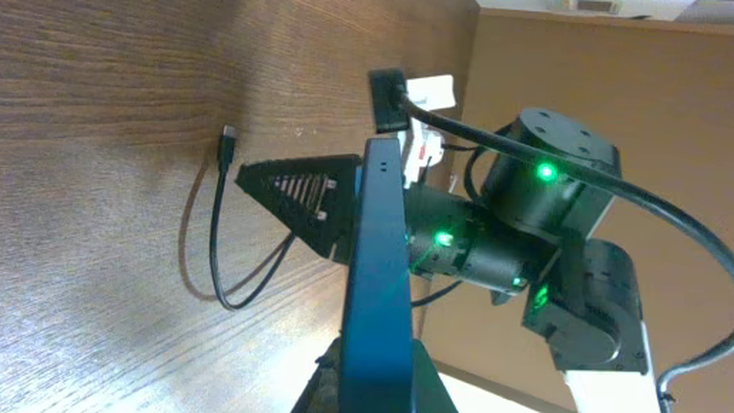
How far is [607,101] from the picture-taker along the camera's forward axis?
86.8cm

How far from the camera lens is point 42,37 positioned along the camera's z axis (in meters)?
0.205

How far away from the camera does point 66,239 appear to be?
0.236 meters

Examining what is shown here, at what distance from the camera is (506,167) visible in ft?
0.893

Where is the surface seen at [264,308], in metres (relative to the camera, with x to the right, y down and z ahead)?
(-0.092, 0.092, 0.423)

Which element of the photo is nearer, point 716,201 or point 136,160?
point 136,160

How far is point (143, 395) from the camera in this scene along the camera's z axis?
1.006 ft

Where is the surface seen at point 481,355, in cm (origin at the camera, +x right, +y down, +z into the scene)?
(26.6, 34.5, 106.7)

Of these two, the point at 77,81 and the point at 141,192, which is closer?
the point at 77,81

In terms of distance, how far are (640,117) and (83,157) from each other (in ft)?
2.987

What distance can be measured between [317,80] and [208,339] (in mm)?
237

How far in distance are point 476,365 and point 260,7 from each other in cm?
96.6

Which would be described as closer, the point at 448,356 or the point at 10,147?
the point at 10,147

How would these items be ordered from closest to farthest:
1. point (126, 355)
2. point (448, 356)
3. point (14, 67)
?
point (14, 67), point (126, 355), point (448, 356)

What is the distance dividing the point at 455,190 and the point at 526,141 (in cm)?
76.8

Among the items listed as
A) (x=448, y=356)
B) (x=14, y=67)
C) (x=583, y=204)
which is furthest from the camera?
(x=448, y=356)

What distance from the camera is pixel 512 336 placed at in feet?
3.369

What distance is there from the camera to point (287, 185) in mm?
306

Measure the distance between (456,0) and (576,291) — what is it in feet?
2.107

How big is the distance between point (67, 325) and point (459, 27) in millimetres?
771

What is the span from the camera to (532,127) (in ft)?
0.839

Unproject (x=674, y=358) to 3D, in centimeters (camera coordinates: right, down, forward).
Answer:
(60.1, 29.6, 87.2)

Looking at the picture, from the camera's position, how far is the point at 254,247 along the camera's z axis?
387 millimetres
